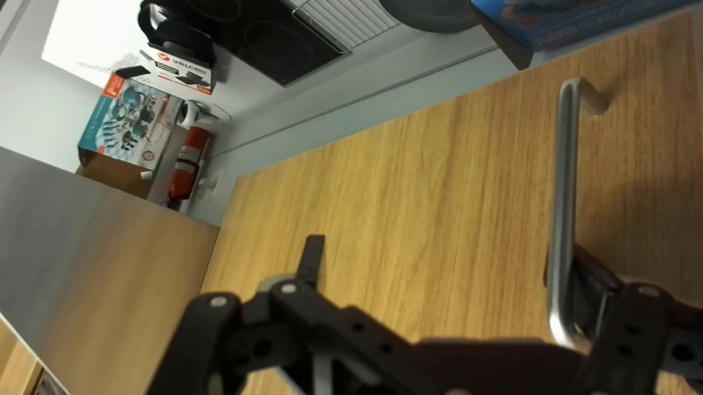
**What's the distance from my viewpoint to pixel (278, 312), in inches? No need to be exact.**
4 inches.

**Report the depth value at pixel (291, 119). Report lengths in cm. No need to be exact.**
129 centimeters.

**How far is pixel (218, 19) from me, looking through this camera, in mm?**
1040 millimeters.

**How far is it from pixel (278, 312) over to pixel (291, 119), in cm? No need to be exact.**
123 centimeters.

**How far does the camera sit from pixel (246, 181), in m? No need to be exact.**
0.48 meters.

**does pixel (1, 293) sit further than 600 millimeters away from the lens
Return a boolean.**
False

